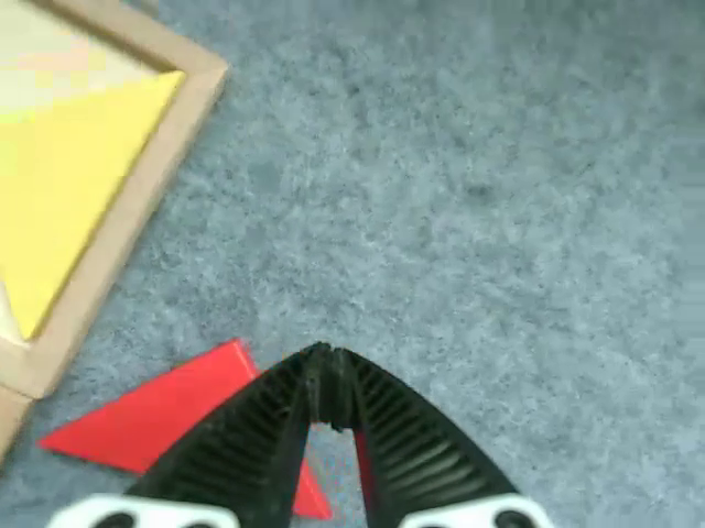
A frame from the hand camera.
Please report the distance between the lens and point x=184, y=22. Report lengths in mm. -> Depth: 166 millimetres.
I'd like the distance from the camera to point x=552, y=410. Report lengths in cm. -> Approximately 18.0 centimetres.
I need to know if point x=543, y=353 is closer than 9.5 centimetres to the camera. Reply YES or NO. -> NO
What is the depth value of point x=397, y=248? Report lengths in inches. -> 6.8 inches, roughly.
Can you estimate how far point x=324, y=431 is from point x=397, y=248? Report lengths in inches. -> Best guess: 2.7 inches.
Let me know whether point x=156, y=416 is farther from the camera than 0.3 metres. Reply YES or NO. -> NO
